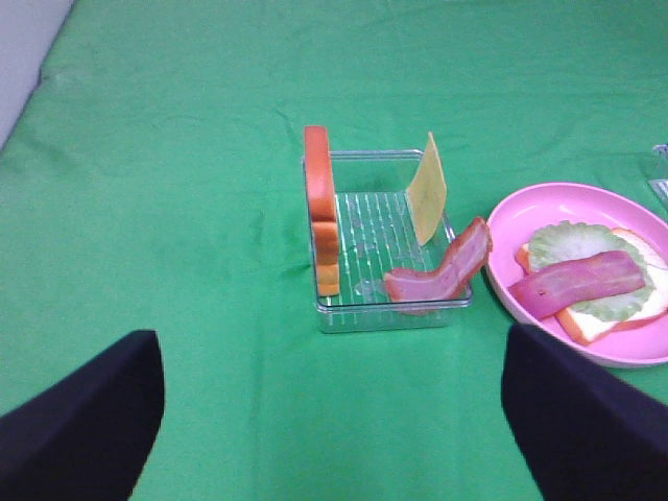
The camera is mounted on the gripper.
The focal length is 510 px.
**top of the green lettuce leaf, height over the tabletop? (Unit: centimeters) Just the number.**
3.0

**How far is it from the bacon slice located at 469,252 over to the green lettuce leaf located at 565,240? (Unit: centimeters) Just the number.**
13.4

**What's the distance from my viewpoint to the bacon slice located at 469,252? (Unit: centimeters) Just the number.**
43.8

